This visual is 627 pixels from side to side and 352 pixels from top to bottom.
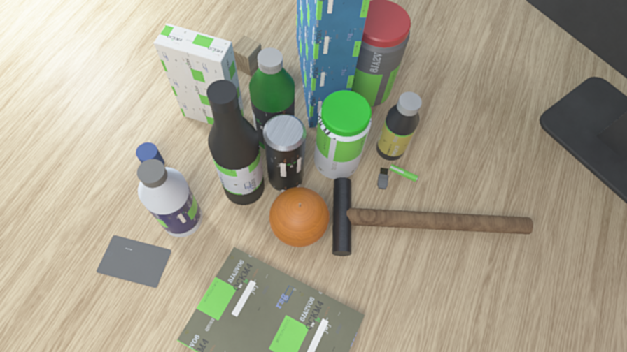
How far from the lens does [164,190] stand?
0.483 metres

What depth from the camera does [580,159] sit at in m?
0.670

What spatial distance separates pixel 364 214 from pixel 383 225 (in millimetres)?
33

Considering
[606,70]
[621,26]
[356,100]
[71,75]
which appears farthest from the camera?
[606,70]

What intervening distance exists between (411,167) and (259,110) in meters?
0.254

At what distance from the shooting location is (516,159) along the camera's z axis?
2.206 feet

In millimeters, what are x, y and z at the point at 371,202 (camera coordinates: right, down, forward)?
(86, 39, 628)

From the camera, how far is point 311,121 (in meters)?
0.663

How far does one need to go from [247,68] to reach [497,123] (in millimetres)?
425

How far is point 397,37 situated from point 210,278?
0.411 m

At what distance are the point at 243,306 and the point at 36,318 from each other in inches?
10.38

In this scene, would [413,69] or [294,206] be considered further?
[413,69]

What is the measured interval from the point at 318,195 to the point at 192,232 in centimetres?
18.7

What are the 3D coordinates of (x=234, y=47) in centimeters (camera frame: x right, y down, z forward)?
(-12.9, -20.9, 68.5)

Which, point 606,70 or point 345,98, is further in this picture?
point 606,70

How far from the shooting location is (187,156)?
25.45 inches

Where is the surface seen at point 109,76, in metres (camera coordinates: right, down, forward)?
(-0.340, -0.166, 0.705)

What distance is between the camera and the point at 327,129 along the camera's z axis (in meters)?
0.532

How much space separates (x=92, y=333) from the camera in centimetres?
53.2

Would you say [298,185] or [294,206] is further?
[298,185]

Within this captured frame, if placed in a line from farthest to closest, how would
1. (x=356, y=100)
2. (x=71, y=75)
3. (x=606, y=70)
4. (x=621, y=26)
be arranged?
(x=606, y=70) → (x=71, y=75) → (x=621, y=26) → (x=356, y=100)

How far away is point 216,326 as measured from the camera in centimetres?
52.7

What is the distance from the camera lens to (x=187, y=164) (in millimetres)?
641
